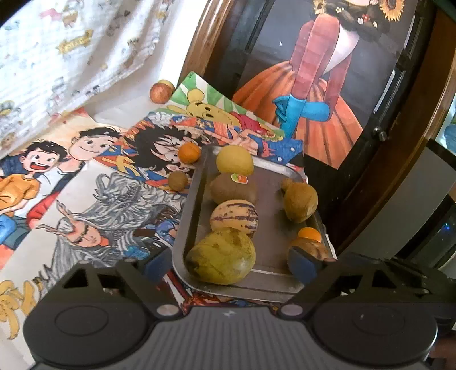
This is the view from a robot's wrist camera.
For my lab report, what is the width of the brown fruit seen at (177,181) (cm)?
2.7 centimetres.
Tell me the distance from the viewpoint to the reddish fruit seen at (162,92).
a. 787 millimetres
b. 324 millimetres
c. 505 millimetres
c
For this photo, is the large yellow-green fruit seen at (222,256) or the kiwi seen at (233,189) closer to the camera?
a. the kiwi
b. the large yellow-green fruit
b
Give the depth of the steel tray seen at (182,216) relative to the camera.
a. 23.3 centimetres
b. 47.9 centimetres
a
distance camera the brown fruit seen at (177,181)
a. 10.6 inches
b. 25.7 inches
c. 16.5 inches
a
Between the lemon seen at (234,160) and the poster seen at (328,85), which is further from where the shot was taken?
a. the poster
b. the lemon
a
